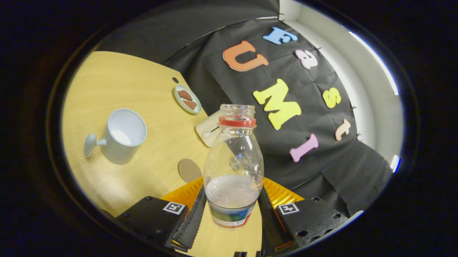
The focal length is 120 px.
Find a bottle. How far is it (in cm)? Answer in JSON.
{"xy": [234, 162], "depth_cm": 9.0}
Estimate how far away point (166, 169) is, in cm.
25.8
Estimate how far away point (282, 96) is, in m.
0.770
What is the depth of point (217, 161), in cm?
9.4
